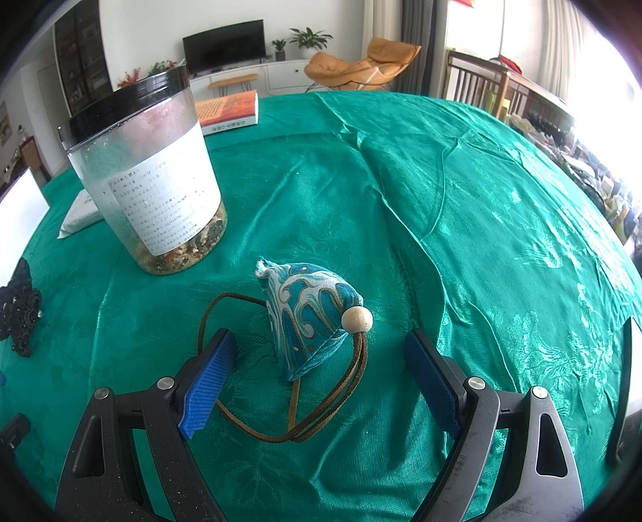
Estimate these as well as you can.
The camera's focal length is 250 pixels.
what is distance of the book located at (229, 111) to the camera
28.8 centimeters.
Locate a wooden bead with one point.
(356, 319)
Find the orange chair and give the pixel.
(361, 66)
